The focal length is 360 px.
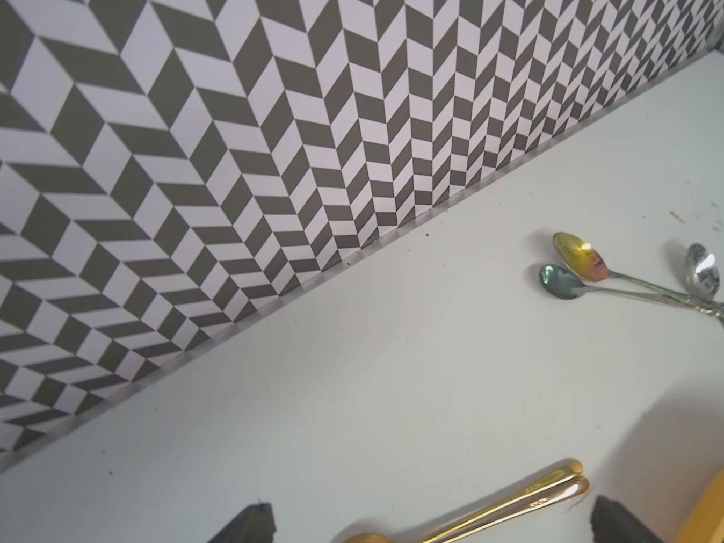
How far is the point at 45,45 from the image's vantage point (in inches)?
7.38

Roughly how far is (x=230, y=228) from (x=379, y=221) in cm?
14.3

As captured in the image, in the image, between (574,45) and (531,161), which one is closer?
(574,45)

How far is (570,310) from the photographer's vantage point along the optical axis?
0.338 m

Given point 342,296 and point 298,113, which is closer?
point 298,113

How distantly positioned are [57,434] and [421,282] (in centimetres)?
35.4

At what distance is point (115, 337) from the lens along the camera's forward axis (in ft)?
1.031

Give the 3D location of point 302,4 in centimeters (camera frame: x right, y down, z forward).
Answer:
(-3.1, -14.1, 22.3)

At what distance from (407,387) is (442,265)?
13.1 cm

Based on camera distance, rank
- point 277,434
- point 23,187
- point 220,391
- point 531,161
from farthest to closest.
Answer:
point 531,161, point 220,391, point 277,434, point 23,187

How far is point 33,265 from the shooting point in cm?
24.9

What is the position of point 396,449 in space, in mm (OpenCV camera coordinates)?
(30, 141, 293)

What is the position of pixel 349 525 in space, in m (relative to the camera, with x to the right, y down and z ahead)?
(-0.009, 0.185, 0.270)

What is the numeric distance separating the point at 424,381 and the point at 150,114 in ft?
0.873

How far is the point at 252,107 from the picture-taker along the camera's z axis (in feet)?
0.810

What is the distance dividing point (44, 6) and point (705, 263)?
1.684 ft

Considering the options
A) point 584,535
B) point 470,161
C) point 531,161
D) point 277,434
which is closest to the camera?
point 584,535

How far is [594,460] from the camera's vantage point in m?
0.266

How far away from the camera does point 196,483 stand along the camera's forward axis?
305mm

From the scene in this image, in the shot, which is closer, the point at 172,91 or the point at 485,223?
the point at 172,91

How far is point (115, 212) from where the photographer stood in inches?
9.90

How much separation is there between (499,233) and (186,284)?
31.5 centimetres

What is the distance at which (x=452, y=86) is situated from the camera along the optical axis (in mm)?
317
